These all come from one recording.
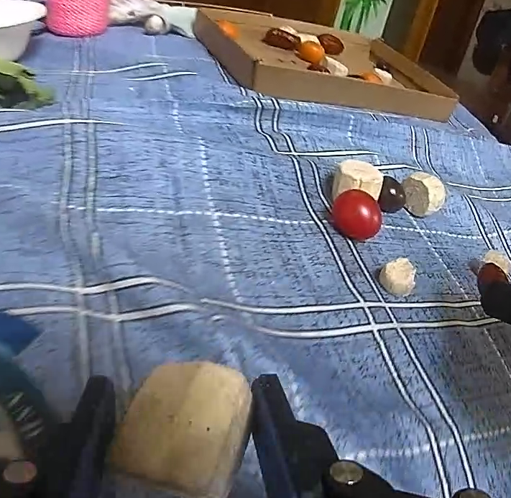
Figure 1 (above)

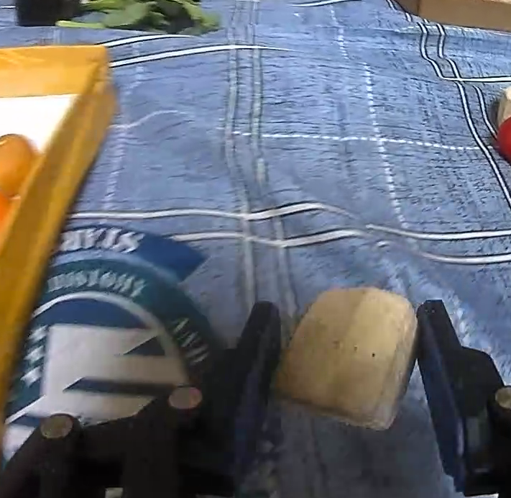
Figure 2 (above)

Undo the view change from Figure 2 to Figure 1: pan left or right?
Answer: left
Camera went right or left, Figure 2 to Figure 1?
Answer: right
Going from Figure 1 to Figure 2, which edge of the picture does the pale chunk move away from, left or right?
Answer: left
